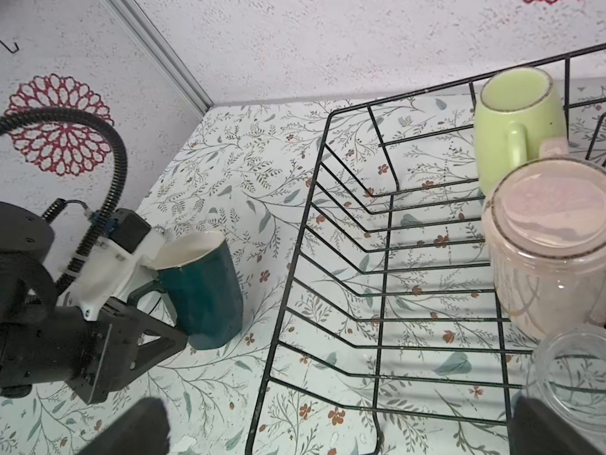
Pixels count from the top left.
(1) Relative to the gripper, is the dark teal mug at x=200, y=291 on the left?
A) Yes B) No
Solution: A
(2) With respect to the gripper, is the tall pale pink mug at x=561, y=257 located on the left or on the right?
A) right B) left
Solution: A
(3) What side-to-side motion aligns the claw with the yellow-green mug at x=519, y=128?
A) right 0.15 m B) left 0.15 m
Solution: A
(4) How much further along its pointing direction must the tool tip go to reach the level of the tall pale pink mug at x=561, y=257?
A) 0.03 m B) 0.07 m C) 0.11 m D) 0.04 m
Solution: C
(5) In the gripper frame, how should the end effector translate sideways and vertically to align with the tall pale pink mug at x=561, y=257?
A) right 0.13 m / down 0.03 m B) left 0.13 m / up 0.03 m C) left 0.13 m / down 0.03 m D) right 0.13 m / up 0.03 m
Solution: A
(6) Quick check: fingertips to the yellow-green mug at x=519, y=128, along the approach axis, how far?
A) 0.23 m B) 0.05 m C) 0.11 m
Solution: A
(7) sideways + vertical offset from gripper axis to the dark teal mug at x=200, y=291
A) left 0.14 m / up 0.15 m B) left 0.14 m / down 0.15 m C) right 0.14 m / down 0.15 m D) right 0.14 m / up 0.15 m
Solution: B
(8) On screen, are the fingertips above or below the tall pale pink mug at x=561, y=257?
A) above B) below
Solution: B
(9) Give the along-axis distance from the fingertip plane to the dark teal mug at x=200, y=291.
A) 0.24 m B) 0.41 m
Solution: A
